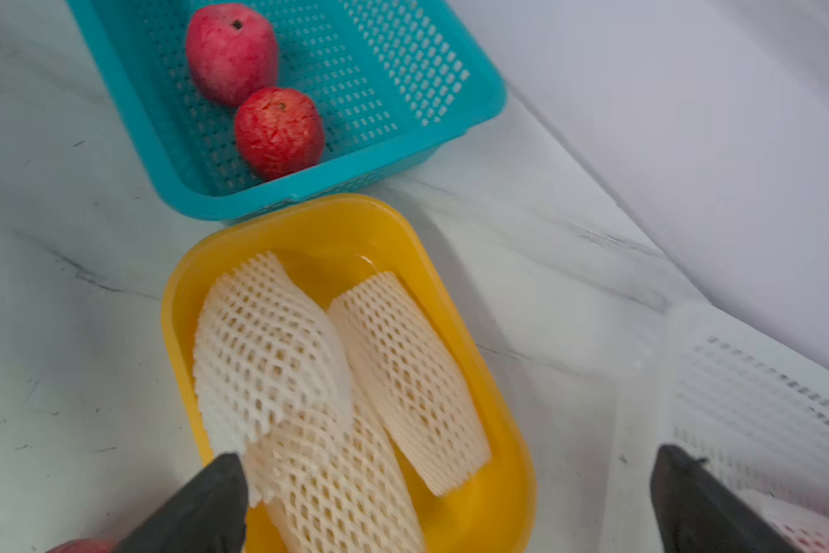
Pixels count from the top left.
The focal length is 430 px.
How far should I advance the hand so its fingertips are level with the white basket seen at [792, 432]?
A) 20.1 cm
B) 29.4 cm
A
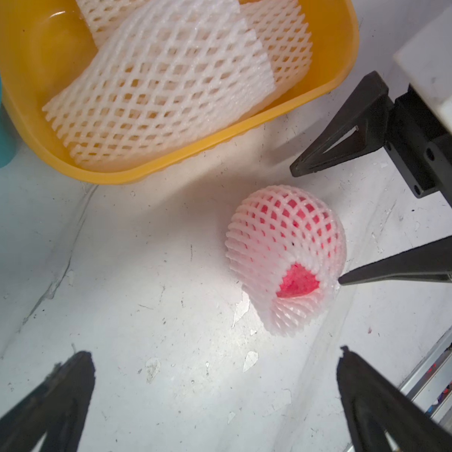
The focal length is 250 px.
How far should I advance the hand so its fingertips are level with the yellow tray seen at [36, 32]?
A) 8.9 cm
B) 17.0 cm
B
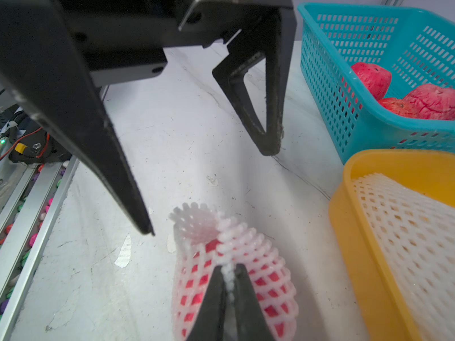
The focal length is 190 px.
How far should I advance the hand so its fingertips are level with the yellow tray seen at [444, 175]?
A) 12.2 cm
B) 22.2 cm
A
